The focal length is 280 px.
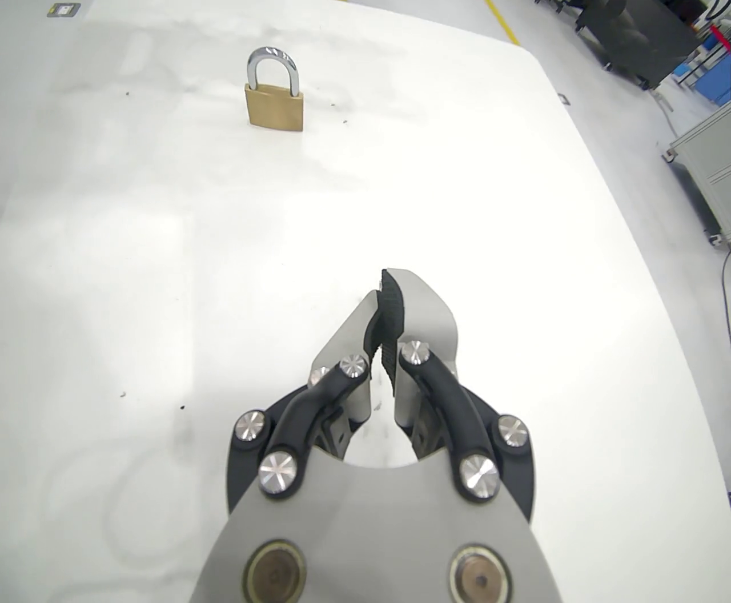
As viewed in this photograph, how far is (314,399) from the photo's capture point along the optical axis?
0.244 ft

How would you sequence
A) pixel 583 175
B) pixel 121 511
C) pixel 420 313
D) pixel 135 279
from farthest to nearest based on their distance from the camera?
1. pixel 583 175
2. pixel 135 279
3. pixel 121 511
4. pixel 420 313

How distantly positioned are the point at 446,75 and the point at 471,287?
29.1 centimetres

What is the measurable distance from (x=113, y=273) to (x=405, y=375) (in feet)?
0.644

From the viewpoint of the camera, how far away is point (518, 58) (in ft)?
1.347

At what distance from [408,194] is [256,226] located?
133 millimetres

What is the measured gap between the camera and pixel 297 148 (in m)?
0.237

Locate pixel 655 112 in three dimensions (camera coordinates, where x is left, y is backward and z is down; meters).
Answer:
(-2.971, -2.548, -1.780)

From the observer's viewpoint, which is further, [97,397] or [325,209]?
[325,209]

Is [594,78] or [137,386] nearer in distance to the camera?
[137,386]

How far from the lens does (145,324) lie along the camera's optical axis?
0.160 metres

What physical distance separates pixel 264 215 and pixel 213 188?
45 millimetres

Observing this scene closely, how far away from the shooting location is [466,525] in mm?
48

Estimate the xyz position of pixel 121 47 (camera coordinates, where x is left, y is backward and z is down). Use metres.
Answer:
(0.242, -0.235, -0.232)

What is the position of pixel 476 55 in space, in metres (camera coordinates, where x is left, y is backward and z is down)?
(-0.156, -0.379, -0.331)

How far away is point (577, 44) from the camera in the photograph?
252.1 centimetres

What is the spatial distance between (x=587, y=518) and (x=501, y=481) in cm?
22.4

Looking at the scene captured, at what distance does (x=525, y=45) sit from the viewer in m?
2.115

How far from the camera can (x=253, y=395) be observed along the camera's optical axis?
0.159 m

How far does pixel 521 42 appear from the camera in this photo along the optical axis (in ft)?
6.914

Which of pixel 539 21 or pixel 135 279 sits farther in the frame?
pixel 539 21

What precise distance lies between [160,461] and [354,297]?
0.484 feet

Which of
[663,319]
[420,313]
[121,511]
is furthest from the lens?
[663,319]
